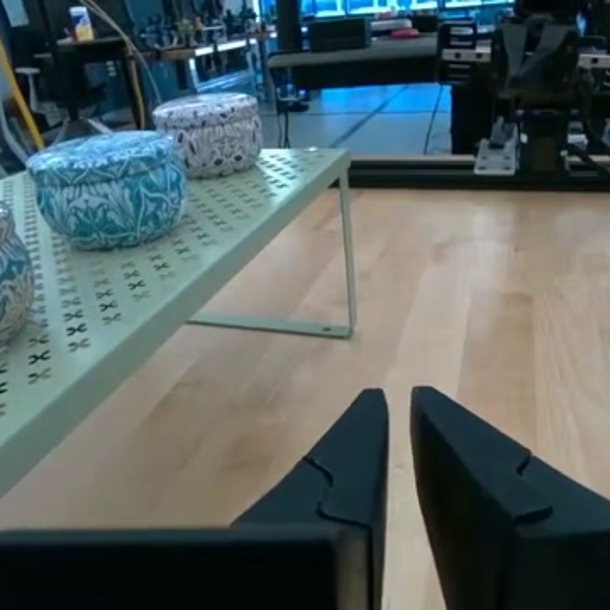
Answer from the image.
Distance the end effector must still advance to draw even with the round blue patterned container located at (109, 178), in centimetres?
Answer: 12.0
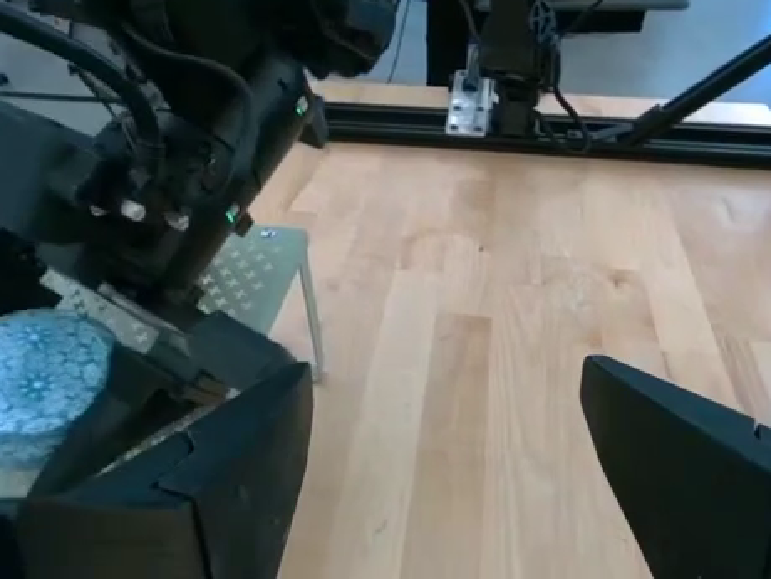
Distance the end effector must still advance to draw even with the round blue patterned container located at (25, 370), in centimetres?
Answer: 9.4
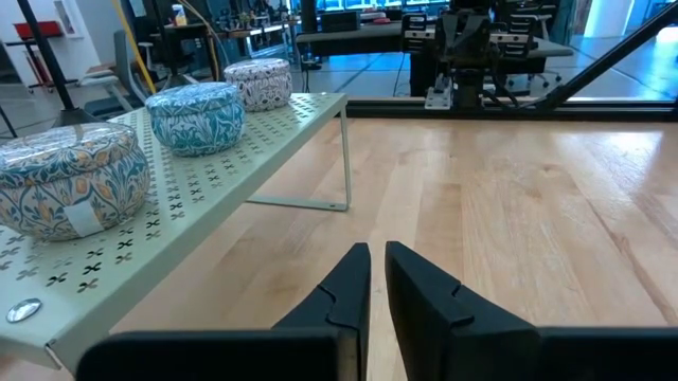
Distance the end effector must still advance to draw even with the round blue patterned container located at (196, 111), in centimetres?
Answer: 12.0
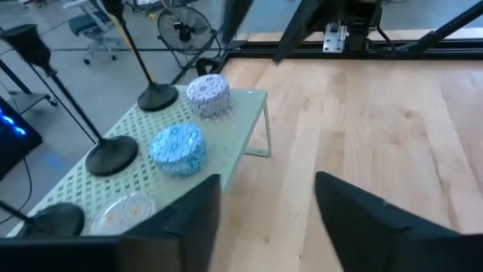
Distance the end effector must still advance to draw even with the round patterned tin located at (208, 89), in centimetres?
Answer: 23.8
